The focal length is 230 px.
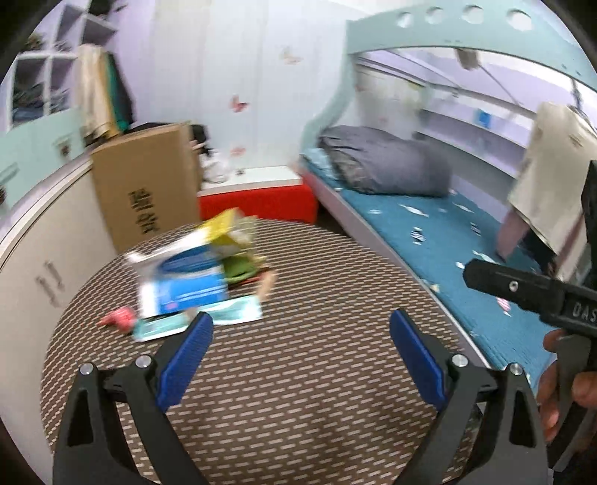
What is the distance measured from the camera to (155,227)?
91.1 cm

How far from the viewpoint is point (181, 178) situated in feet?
2.765

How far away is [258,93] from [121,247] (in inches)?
50.51

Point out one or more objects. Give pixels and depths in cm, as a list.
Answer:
- desk (317,373): 20.8 cm

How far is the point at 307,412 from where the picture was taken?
0.571ft

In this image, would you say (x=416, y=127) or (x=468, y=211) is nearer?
(x=468, y=211)

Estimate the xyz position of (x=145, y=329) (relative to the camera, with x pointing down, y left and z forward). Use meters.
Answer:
(0.093, 0.180, 0.211)

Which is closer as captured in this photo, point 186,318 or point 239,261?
point 186,318

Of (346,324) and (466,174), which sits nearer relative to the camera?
(346,324)

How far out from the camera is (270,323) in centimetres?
25.2

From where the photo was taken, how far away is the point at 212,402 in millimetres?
170

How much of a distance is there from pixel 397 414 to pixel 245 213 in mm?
1389

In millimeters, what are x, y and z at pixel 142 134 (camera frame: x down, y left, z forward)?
(-483, 660, 704)

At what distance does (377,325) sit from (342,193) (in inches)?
43.29

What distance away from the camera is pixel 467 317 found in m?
0.586

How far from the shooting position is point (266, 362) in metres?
0.214

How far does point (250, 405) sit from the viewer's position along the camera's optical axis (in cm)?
17.5

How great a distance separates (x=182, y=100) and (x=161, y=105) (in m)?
0.151
